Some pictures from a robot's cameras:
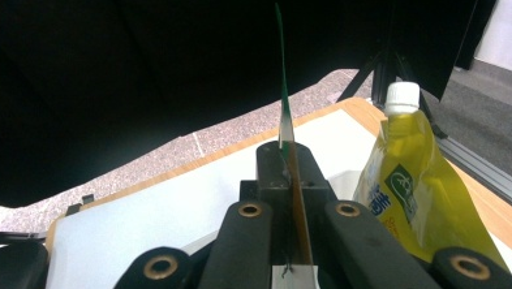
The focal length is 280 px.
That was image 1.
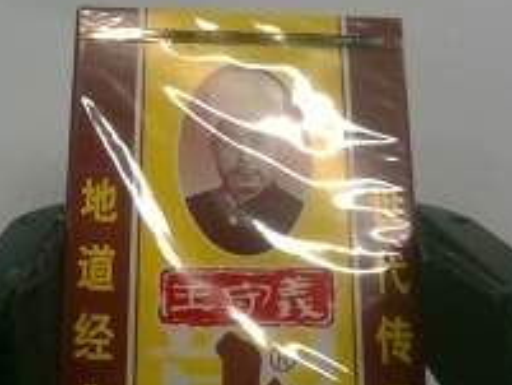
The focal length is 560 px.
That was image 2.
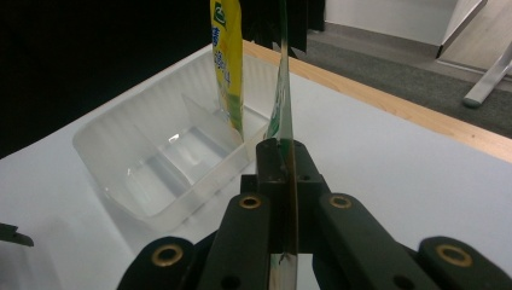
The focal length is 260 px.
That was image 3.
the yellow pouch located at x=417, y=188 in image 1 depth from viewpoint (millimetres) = 156
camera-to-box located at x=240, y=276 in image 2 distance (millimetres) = 85
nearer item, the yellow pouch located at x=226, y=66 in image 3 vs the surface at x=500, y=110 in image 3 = yellow pouch located at x=226, y=66 in image 3
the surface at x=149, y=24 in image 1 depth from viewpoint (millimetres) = 1009
